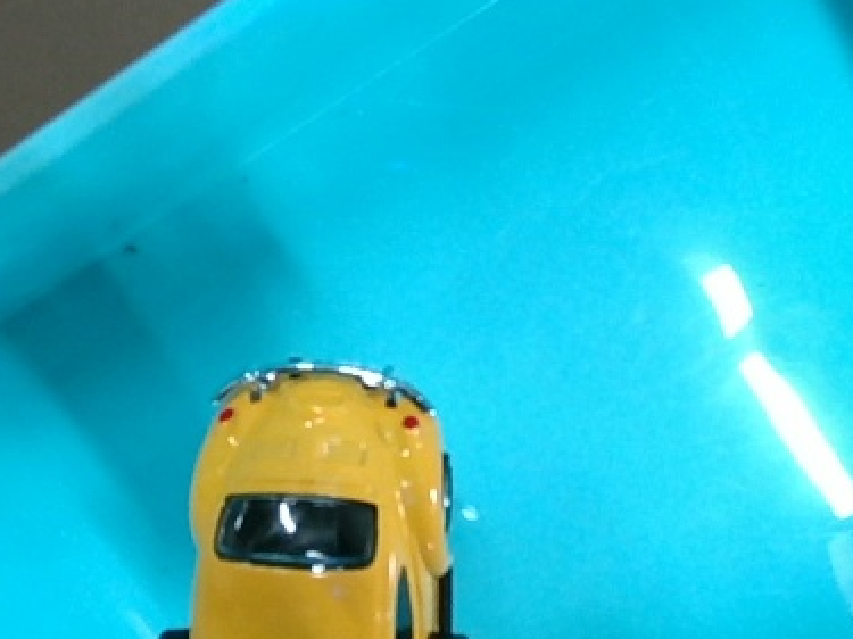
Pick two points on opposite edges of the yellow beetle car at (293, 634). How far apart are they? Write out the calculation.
Real size: about 4.1 cm
Endpoints: (192, 634), (428, 634)
Size in the image = 428 - 192 = 236 px
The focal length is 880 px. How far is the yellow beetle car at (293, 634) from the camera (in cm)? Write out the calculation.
Distance = focal length * real size / size in the image = 880 * 4.1 / 236 = 15.3 cm
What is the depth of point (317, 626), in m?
0.14
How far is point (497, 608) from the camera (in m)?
0.24
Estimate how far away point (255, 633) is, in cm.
14.4
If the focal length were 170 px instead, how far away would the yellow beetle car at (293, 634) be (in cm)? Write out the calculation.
Distance = focal length * real size / size in the image = 170 * 4.1 / 236 = 3.0 cm
